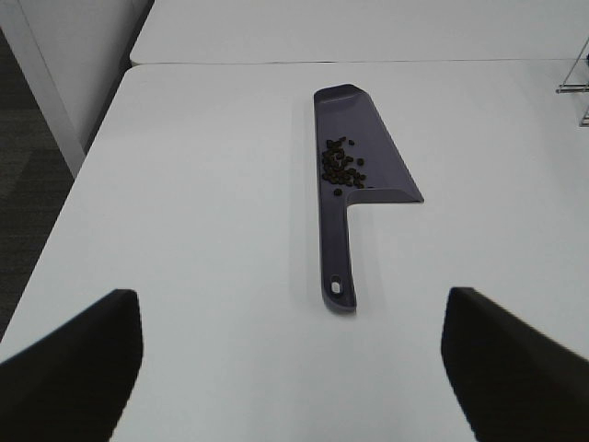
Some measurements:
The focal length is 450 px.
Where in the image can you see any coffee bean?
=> (x=340, y=164)
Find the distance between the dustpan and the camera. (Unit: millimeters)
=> 598
